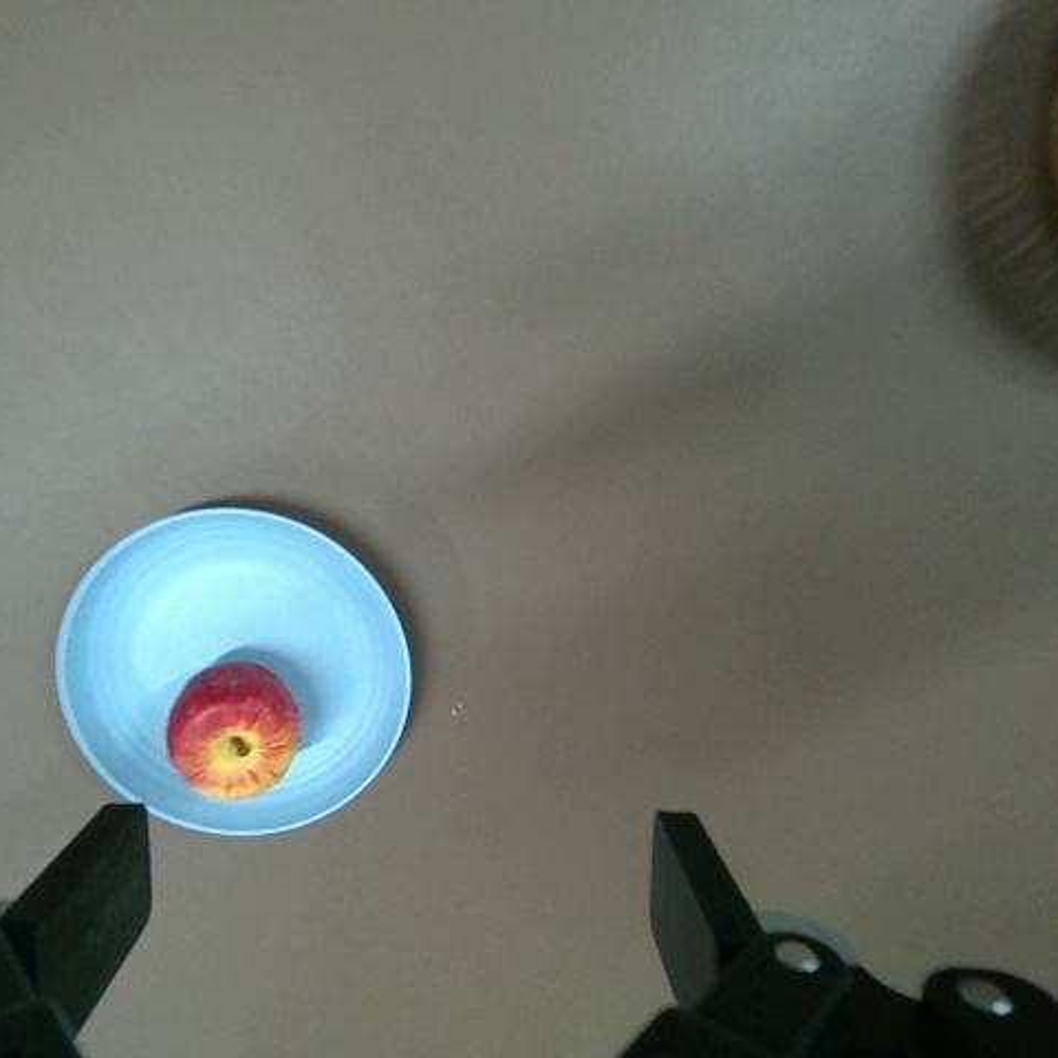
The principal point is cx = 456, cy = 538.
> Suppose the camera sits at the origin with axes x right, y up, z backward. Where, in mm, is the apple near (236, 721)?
[-115, -96, -448]
